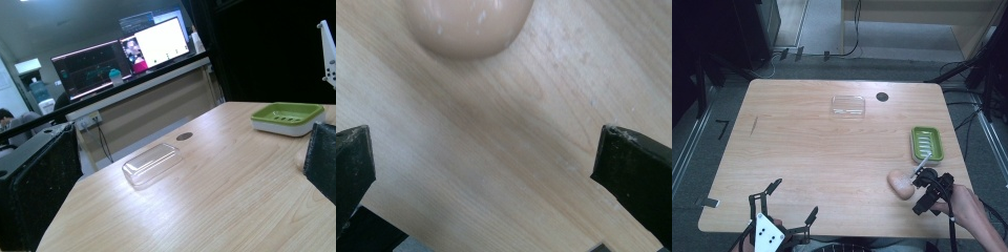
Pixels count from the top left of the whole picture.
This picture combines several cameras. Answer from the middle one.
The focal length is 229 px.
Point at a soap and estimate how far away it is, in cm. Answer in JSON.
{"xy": [467, 27], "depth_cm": 9.1}
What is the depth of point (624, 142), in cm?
7.3
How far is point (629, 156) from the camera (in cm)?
7.2
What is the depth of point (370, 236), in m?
0.154
